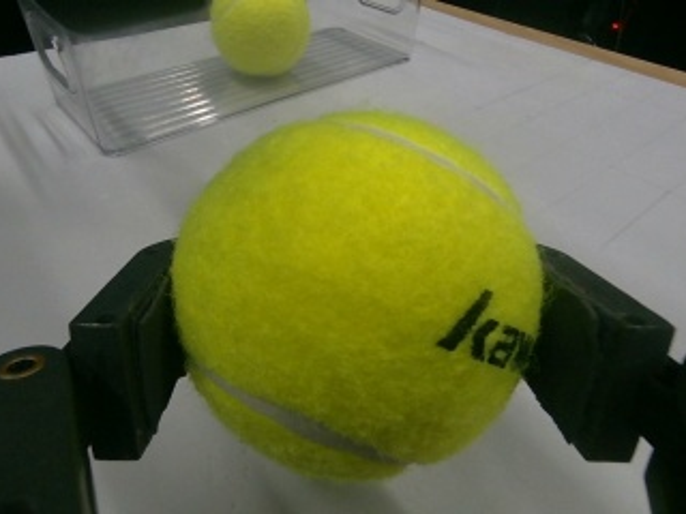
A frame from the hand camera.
Input: depth of the tennis ball seen at x=359, y=292
Report lengths in m. A rough figure will do. Digits only.
Output: 0.05
Input: depth of the spot at pixel x=612, y=322
Report lengths in m. A rough figure will do. Digits only.
Output: 0.07
Input: depth of the spot at pixel x=39, y=303
Report lengths in m. A rough figure will do. Digits only.
Output: 0.17
Input: depth of the spot at pixel x=513, y=161
Report lengths in m. A rough figure will do. Digits only.
Output: 0.26
Input: depth of the spot at pixel x=592, y=365
Report lengths in m. A rough figure will do. Digits only.
Output: 0.07
